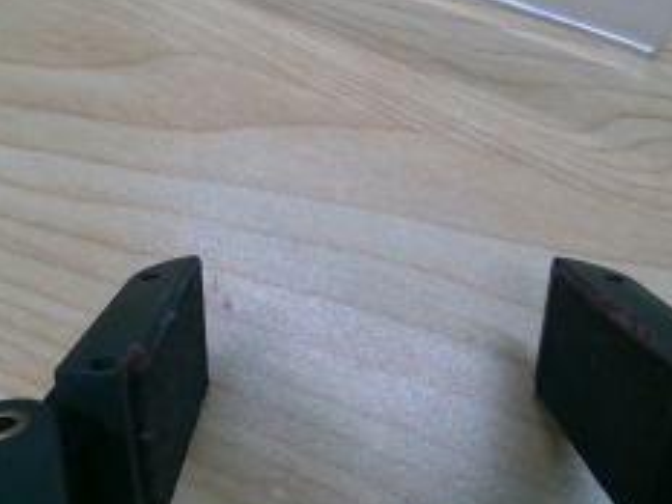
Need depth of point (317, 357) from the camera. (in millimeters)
Roughly 115mm from the viewpoint.

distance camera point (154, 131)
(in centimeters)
Estimated at 14.2cm.

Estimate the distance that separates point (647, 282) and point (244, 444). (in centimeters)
That's roughly 8.3cm.

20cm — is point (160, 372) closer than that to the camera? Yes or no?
yes

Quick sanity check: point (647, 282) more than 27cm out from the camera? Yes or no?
no

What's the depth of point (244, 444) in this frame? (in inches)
Close to 4.2in.

